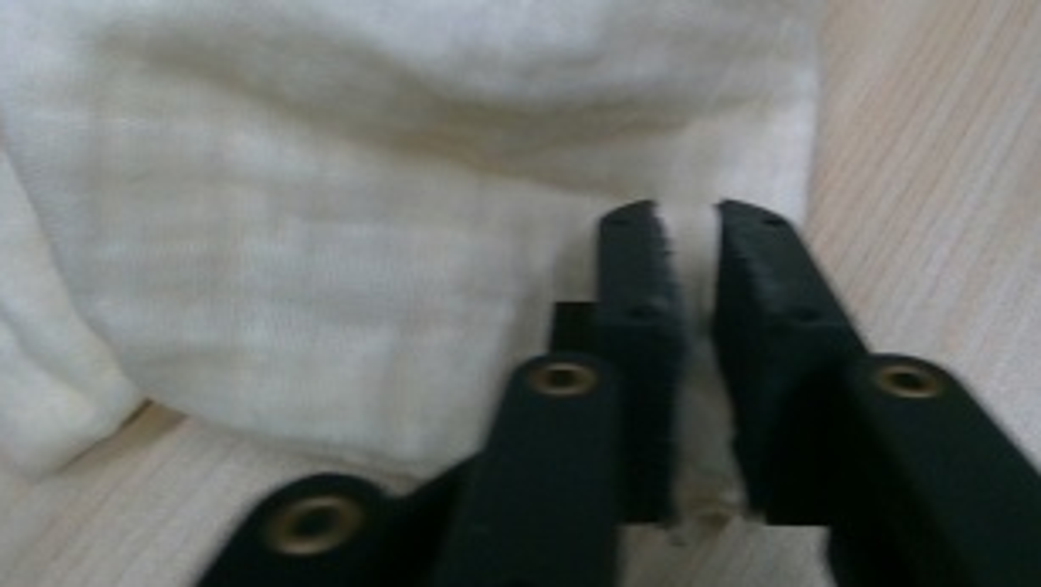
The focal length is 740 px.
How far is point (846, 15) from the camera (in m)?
0.141
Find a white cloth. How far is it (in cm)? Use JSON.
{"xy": [381, 39], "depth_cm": 8.2}
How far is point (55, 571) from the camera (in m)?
0.100
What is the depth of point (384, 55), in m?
0.082
